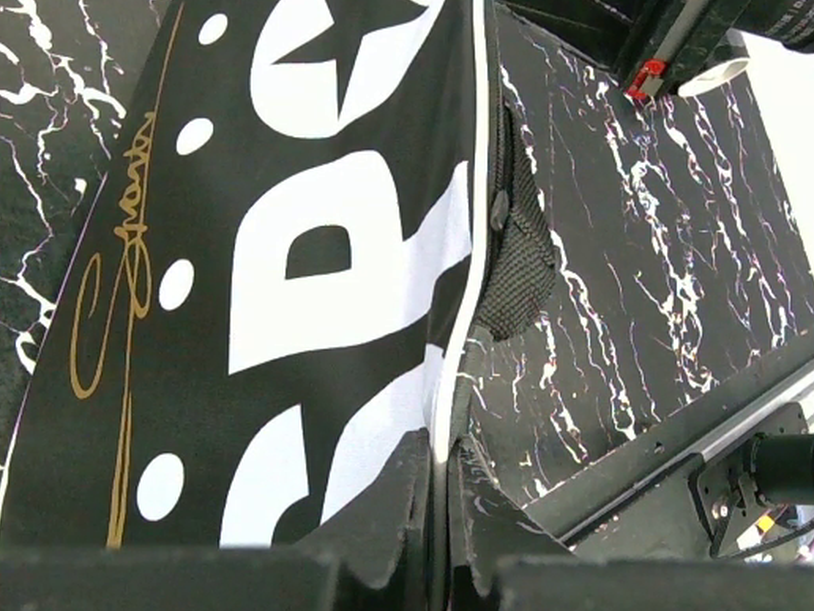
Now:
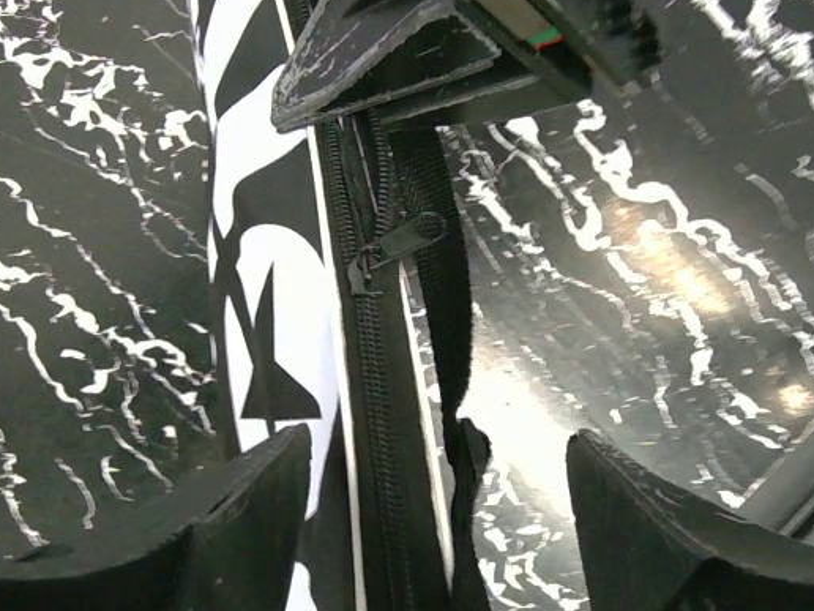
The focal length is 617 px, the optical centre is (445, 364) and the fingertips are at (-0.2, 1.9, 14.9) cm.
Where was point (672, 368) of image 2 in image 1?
[528, 366]
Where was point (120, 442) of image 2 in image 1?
[13, 164]
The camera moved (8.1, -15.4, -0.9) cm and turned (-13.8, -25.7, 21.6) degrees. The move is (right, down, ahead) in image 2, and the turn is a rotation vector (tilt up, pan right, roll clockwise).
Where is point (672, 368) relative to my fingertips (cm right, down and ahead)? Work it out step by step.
Match in image 1: (528, 366)
Lens distortion: small
With the camera's turn undone = (528, 366) rotated by (13.8, 25.7, -21.6) degrees = (816, 103)
Parallax in y = 103 - 368 = -265 px
Pixels from centre = 103 - 364 = -261 px
Depth = (focal length * move down - pixels from centre * move ahead) / parallax = (617 * (-15.4) - (-261) * (-0.9)) / (-265) = (-9501.8 - 234.9) / (-265) = -9736.7 / (-265) = 36.7 cm
Right of the camera = (x - centre x) * depth / focal length = (672 - 445) * 36.7 / 617 = 13.5 cm
Down from the camera = (y - centre y) * depth / focal length = (368 - 364) * 36.7 / 617 = 0.2 cm
Offset = (right, down, depth) - fingertips = (13.5, 0.2, 36.7) - (-0.2, 1.9, 14.9) = (13.7, -1.7, 21.8) cm
Between the fingers? no
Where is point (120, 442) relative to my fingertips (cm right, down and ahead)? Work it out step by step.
Match in image 1: (13, 164)
Lens distortion: small
With the camera's turn undone = (13, 164) rotated by (13.8, 25.7, -21.6) degrees = (263, 155)
Parallax in y = 155 - 442 = -287 px
Pixels from centre = 155 - 364 = -209 px
Depth = (focal length * move down - pixels from centre * move ahead) / parallax = (617 * (-15.4) - (-209) * (-0.9)) / (-287) = (-9501.8 - 188.1) / (-287) = -9689.9 / (-287) = 33.8 cm
Right of the camera ≈ -18.0 cm
Down from the camera ≈ 4.4 cm
Offset = (right, down, depth) - fingertips = (-18.0, 4.4, 33.8) - (-0.2, 1.9, 14.9) = (-17.8, 2.5, 18.9) cm
Between the fingers? no
